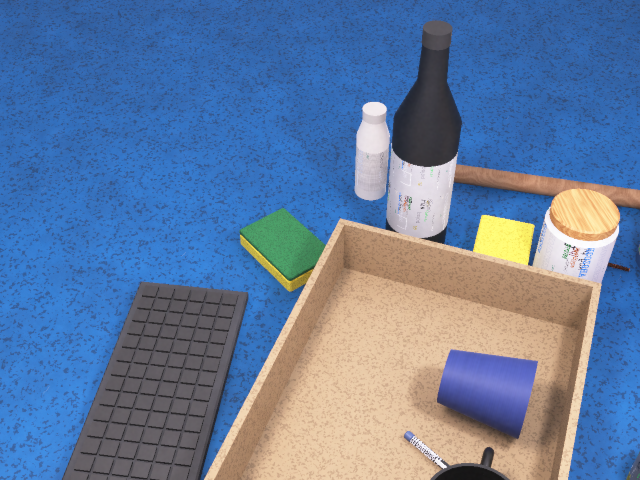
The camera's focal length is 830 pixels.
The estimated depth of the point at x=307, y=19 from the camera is 145.1 cm.
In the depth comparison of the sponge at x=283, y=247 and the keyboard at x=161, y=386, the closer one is the keyboard.
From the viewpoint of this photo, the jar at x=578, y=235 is 89.0 cm away.
